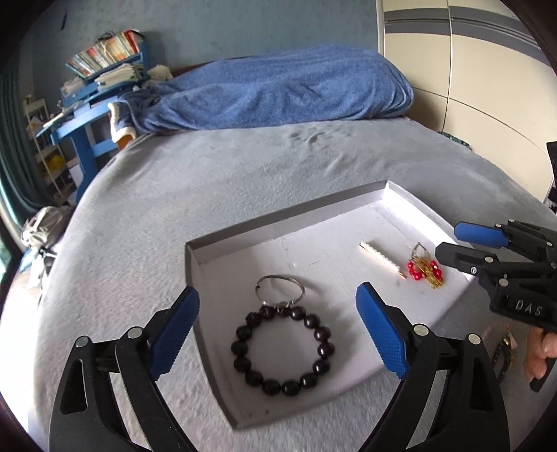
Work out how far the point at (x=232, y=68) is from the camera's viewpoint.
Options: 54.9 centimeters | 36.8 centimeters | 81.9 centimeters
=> 81.9 centimeters
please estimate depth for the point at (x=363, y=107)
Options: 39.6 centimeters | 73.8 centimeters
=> 73.8 centimeters
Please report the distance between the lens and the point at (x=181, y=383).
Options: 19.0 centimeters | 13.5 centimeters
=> 13.5 centimeters
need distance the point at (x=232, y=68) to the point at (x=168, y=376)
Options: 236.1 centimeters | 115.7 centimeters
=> 115.7 centimeters
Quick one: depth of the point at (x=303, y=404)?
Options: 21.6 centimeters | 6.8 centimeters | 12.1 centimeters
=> 12.1 centimeters
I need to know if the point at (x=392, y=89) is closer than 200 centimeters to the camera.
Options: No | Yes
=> Yes
